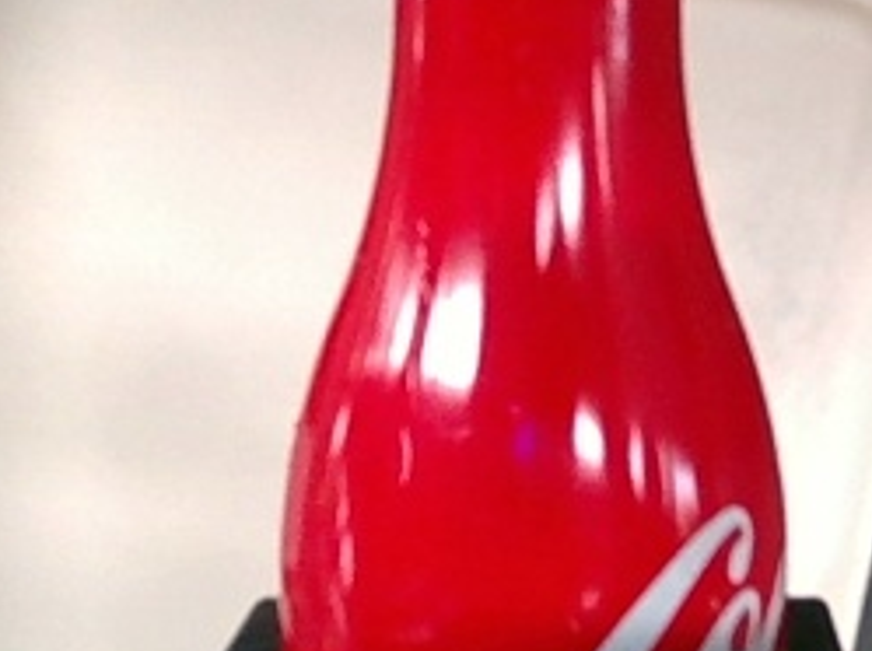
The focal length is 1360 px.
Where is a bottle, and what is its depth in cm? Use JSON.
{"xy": [534, 540], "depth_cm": 11.2}
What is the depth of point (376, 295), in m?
0.120
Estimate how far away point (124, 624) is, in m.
0.352
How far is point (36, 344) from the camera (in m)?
0.360
